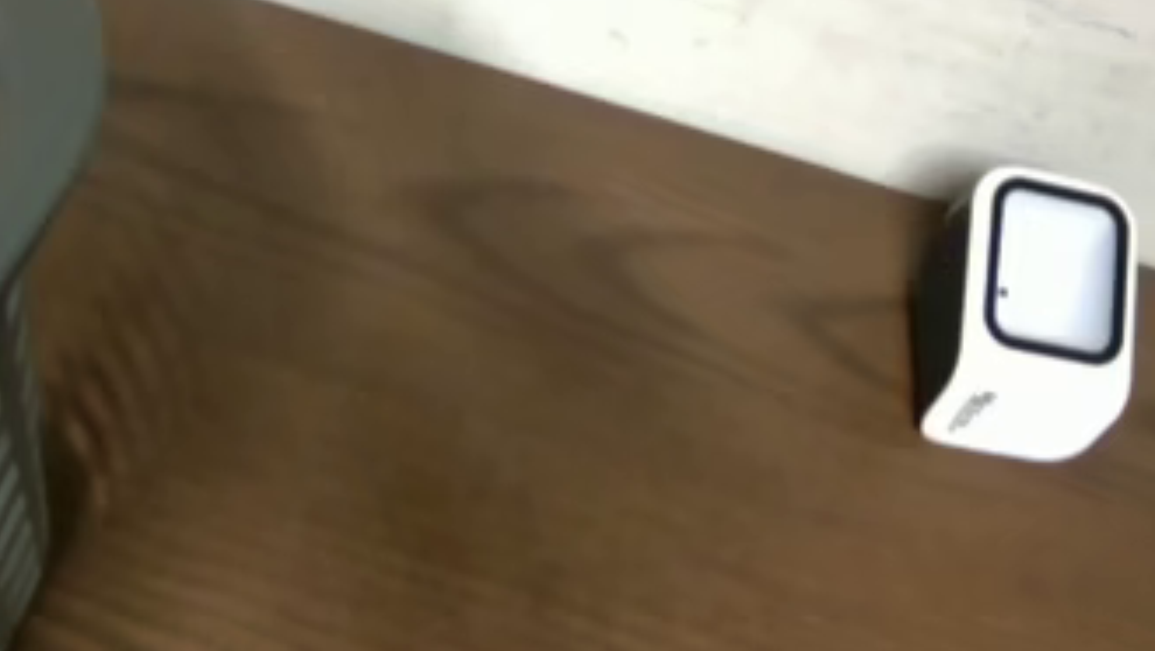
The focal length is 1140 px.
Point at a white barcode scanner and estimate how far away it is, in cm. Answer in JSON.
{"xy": [1027, 285], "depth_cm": 53.4}
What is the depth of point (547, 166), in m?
0.603
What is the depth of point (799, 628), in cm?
50.6
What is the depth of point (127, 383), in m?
0.499
